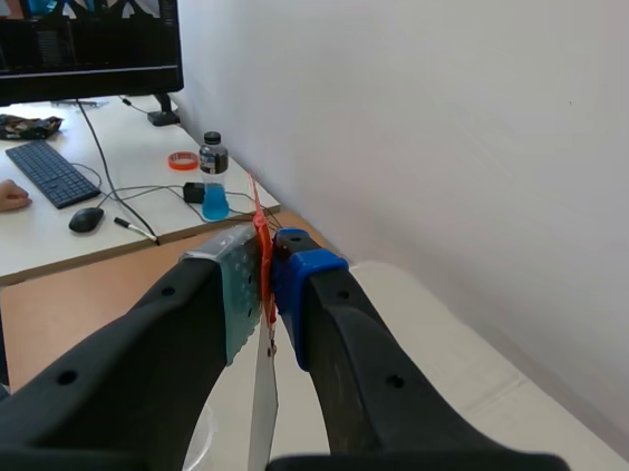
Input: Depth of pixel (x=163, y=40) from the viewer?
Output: 1.278 m or so.
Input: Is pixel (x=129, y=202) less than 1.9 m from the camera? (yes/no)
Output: yes
